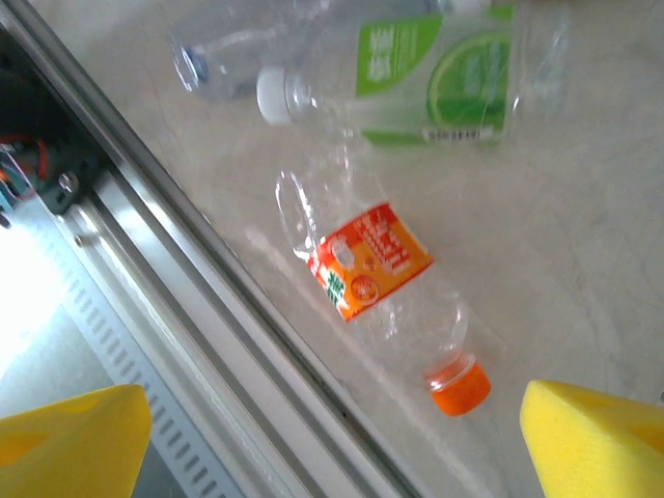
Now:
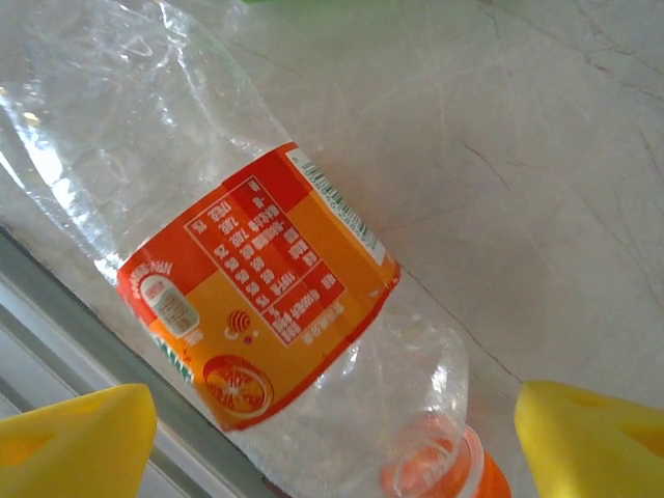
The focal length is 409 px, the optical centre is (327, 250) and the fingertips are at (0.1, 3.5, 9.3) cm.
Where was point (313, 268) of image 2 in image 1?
[398, 246]
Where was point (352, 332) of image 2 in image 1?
[413, 274]
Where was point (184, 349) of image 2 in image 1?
[344, 273]
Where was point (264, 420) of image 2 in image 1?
[374, 305]
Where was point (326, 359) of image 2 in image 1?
[401, 282]
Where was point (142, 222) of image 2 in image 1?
[335, 222]
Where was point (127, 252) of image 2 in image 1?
[328, 234]
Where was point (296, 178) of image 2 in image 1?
[393, 214]
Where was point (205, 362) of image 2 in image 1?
[353, 278]
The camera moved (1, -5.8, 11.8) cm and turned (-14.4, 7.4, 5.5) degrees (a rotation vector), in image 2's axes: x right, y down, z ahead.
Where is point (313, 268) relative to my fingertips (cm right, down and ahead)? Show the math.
Same point in image 1: (398, 246)
Lens distortion: small
Without the rotation = (398, 246) rotated by (14.4, -7.4, -5.5) degrees = (340, 137)
Disparity in y = 137 - 268 = -131 px
Pixels from centre = 137 - 250 = -113 px
Depth = (focal length · move down - pixels from centre · move ahead) / disparity = (409 · (-5.8) - (-113) · 11.8) / (-131) = (-2372.2 - (-1333.4)) / (-131) = -1038.8 / (-131) = 7.9 cm
Right of the camera = (x - centre x) · depth / focal length = (313 - 327) · 7.9 / 409 = -0.3 cm
Down from the camera = (y - centre y) · depth / focal length = (268 - 250) · 7.9 / 409 = 0.3 cm
From the fingertips = (right, down, depth) - fingertips = (-0.3, 0.3, 7.9) - (0.1, 3.5, 9.3) = (-0.4, -3.2, -1.4) cm
Between the fingers? no
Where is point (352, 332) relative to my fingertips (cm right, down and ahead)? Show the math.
Same point in image 1: (413, 274)
Lens distortion: small
Without the rotation = (413, 274) rotated by (14.4, -7.4, -5.5) degrees = (357, 165)
Disparity in y = 165 - 332 = -167 px
Pixels from centre = 165 - 250 = -85 px
Depth = (focal length · move down - pixels from centre · move ahead) / disparity = (409 · (-5.8) - (-85) · 11.8) / (-167) = (-2372.2 - (-1003)) / (-167) = -1369.2 / (-167) = 8.2 cm
Right of the camera = (x - centre x) · depth / focal length = (352 - 327) · 8.2 / 409 = 0.5 cm
Down from the camera = (y - centre y) · depth / focal length = (332 - 250) · 8.2 / 409 = 1.6 cm
From the fingertips = (right, down, depth) - fingertips = (0.5, 1.6, 8.2) - (0.1, 3.5, 9.3) = (0.4, -1.9, -1.1) cm
Between the fingers? no
